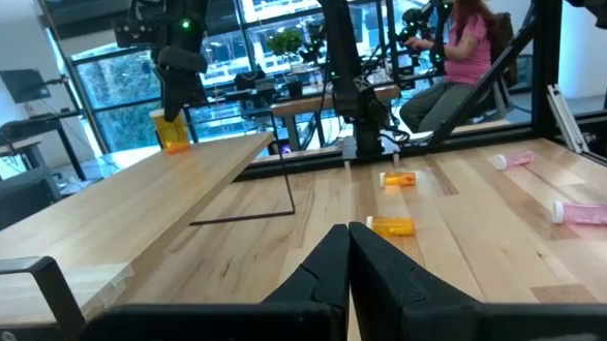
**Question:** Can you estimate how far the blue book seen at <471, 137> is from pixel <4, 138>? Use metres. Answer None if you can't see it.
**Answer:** None

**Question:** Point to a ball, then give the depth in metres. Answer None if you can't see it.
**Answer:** None

